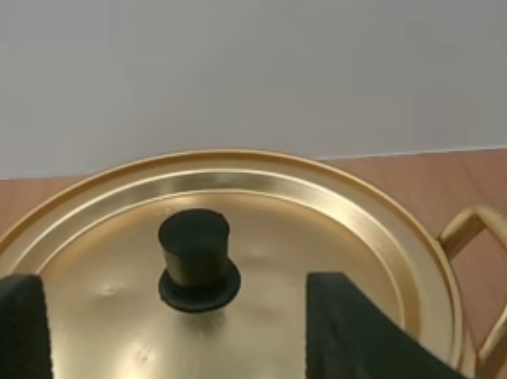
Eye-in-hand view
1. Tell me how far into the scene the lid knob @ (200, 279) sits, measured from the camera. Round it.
21 cm.
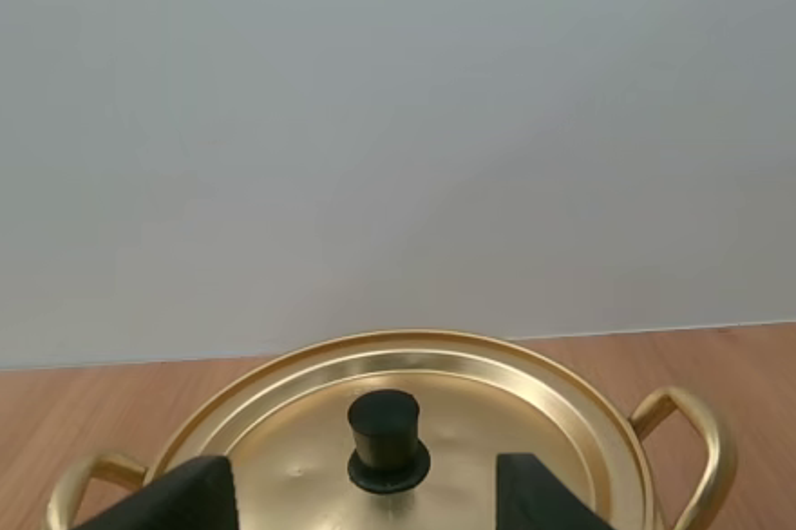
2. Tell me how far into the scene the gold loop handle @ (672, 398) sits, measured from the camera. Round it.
24 cm.
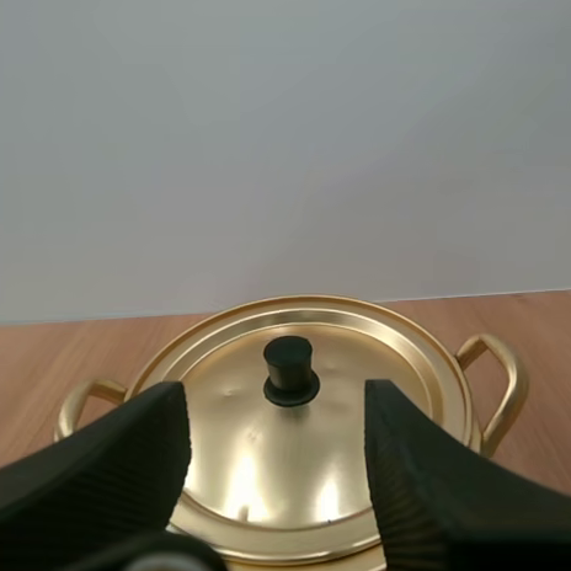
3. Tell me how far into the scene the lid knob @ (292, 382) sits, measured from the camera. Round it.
21 cm.
